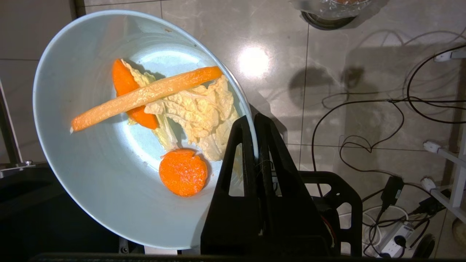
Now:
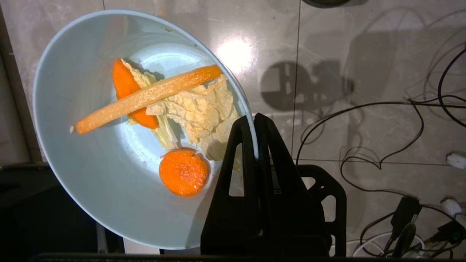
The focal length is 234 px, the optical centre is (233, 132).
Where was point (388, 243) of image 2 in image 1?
[379, 215]
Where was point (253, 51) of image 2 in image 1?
[272, 61]
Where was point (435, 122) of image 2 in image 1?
[413, 116]
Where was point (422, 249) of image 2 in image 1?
[406, 219]
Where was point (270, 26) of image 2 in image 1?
[286, 43]
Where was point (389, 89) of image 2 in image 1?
[376, 91]
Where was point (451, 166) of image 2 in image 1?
[427, 152]
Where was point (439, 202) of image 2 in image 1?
[419, 181]
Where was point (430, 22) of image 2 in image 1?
[406, 41]
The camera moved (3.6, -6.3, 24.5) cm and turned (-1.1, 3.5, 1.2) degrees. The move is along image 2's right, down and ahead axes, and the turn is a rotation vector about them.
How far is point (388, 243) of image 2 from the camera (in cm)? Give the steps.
Match in image 1: (379, 215)
Lens distortion: small
Corrected for the turn = (379, 215) rotated by (1.1, -3.5, -1.2) degrees = (361, 204)
Shift in y = 204 - 243 = -39 px
Pixels from centre = 204 - 132 = 72 px
Depth = (focal length * move down - pixels from centre * move ahead) / shift = (234 * (-6.3) - 72 * 24.5) / (-39) = (-1474.2 - 1764) / (-39) = -3238.2 / (-39) = 83.0 cm
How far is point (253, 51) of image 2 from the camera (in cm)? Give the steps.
Match in image 1: (272, 61)
Lens distortion: small
Corrected for the turn = (272, 61) rotated by (1.1, -3.5, -1.2) degrees = (256, 56)
Shift in y = 56 - 51 = 5 px, too small to triangulate
Depth by eye: about 71.6 cm
